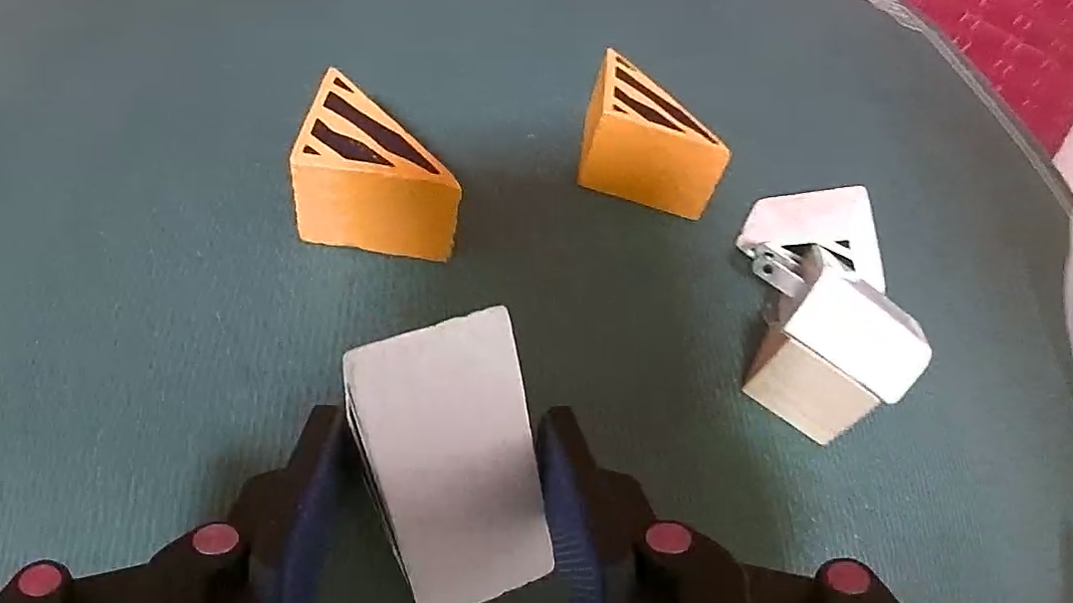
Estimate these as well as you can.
Width of the white paper slip located at <435, 400> please. Measure in centimetres. Roughly is fine.
Answer:
3
distance camera the white paper slip located at <435, 400>
Measure in centimetres. Roughly is fine.
Answer:
10
